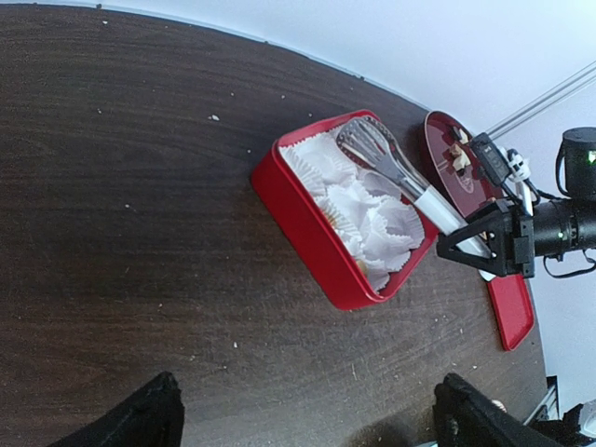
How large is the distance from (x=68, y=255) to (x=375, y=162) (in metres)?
0.317

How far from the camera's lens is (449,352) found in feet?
1.285

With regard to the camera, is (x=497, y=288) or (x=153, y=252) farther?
(x=497, y=288)

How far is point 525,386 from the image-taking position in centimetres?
49.2

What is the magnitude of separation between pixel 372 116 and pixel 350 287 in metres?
0.223

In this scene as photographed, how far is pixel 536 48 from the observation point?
0.480m

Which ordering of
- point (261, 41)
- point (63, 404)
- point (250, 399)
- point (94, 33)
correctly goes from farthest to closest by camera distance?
point (261, 41) → point (94, 33) → point (250, 399) → point (63, 404)

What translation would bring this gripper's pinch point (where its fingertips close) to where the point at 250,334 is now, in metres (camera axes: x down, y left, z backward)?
(0.036, 0.050, -0.169)

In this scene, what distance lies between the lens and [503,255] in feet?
0.871

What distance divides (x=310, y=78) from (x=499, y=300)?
522 mm

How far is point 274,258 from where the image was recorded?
0.990ft

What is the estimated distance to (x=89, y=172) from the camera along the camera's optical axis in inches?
9.07

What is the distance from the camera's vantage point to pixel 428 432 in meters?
0.324

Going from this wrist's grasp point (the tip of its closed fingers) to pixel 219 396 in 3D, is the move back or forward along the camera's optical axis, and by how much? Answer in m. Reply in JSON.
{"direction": "forward", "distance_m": 0.135}

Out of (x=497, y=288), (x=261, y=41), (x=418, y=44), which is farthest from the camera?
(x=497, y=288)

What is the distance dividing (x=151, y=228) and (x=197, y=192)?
2.28 inches

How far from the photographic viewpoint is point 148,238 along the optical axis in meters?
0.244

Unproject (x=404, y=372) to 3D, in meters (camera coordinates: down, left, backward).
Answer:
(0.166, -0.118, -0.338)

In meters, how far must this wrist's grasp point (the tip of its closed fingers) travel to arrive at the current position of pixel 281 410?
0.190

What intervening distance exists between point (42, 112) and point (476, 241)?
1.504 feet

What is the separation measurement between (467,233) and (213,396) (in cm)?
28.0

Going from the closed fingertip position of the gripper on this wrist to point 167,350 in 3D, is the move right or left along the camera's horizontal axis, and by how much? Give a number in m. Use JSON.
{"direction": "left", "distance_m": 0.111}

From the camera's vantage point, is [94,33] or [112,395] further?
[94,33]

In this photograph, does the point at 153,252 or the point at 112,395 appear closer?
the point at 112,395

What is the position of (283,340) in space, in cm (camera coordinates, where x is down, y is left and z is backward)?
(9.9, 2.0, -27.7)

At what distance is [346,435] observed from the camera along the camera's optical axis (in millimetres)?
271

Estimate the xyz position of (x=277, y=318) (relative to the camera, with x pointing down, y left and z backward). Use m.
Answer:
(0.078, 0.026, -0.282)
